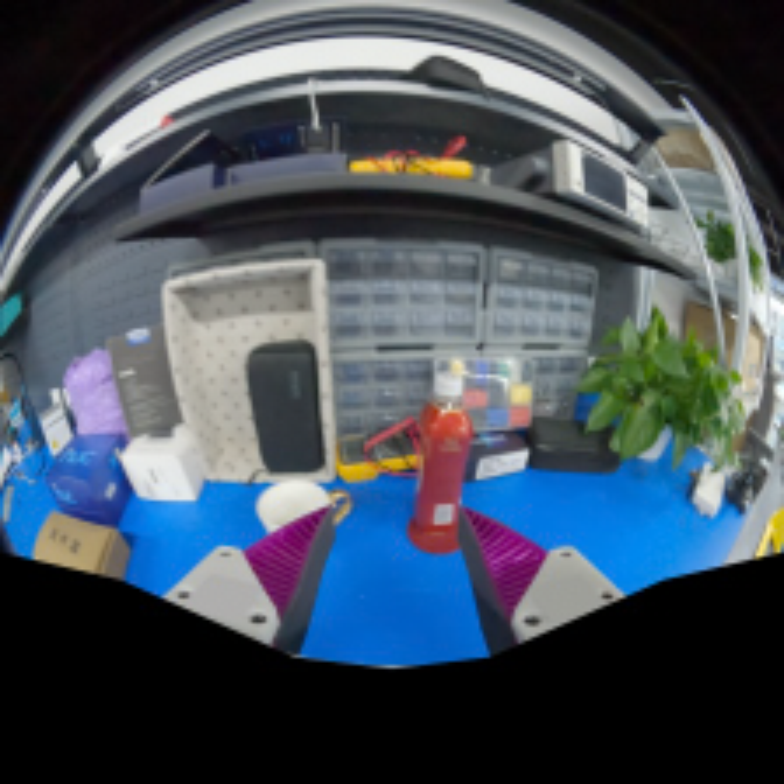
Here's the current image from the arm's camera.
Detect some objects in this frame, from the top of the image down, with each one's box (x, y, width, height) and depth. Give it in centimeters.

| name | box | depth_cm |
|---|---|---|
| white box | [161, 252, 175, 231] | 43.9 |
| cardboard box | [105, 326, 77, 112] | 40.0 |
| black power bank | [248, 340, 78, 132] | 41.8 |
| red bottle | [410, 374, 62, 179] | 32.5 |
| black case | [528, 416, 92, 56] | 48.1 |
| white box | [119, 427, 87, 73] | 38.9 |
| cardboard box | [466, 430, 62, 53] | 49.4 |
| white cup | [256, 480, 94, 52] | 34.1 |

